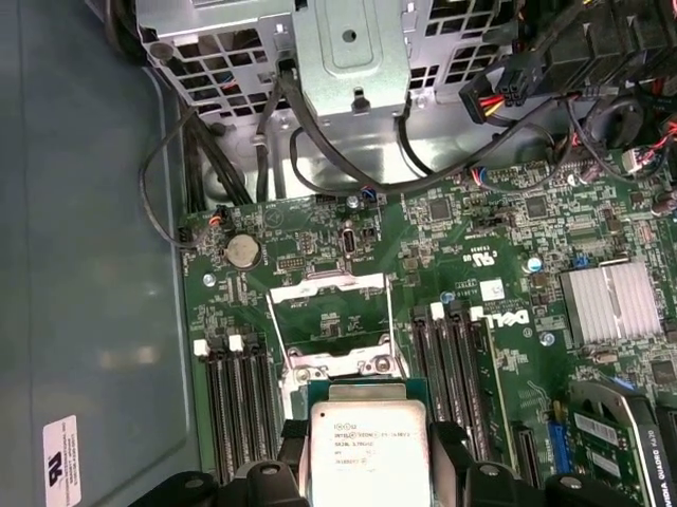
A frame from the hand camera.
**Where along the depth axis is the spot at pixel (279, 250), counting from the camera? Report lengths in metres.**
0.258 m

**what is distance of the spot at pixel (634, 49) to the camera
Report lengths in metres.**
0.187 m

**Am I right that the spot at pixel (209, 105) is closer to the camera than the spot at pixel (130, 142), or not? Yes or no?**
no

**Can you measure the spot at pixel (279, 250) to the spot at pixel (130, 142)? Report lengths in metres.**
0.101 m

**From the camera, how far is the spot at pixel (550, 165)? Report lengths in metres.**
0.255 m

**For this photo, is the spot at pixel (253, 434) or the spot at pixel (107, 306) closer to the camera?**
the spot at pixel (107, 306)

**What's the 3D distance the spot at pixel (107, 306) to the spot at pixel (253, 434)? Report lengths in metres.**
0.114 m

